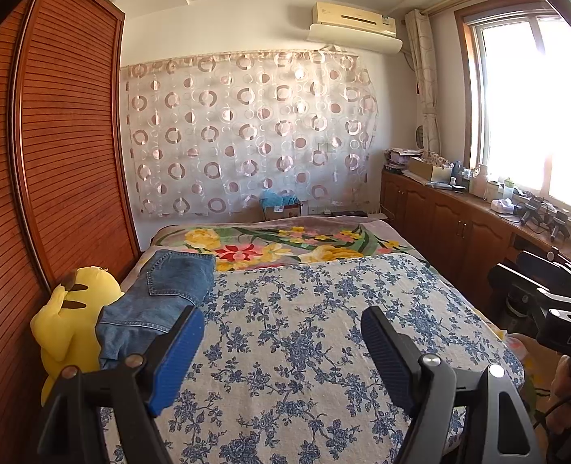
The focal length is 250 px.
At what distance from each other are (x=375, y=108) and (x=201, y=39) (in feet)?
5.64

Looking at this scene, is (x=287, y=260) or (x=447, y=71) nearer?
(x=287, y=260)

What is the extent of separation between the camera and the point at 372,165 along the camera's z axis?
2.28 m

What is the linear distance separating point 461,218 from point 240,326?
157.4cm

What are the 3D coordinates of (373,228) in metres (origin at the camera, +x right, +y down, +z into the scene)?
(0.556, -0.023, 1.519)

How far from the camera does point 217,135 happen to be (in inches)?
77.54

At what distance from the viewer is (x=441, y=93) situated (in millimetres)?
1706

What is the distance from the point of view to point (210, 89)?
1807 mm

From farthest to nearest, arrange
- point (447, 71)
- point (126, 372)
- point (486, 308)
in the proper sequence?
point (447, 71), point (486, 308), point (126, 372)

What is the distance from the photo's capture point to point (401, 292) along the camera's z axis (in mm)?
476

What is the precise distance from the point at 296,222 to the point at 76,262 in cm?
123.5

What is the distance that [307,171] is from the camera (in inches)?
87.43

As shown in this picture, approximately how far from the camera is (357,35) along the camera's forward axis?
5.284 ft

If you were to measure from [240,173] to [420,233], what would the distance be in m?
1.60

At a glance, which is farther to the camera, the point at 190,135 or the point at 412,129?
the point at 412,129

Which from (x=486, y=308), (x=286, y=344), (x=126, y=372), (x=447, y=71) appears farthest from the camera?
(x=447, y=71)

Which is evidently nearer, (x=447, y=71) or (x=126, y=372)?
(x=126, y=372)

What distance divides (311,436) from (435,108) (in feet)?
8.08

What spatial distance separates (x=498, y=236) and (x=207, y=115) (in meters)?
2.28

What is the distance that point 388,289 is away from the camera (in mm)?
491

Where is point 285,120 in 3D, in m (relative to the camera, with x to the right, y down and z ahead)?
(0.003, -0.965, 2.017)

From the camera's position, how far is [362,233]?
1449 millimetres

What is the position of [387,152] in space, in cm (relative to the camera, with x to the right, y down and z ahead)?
(99.0, -78.7, 221.8)
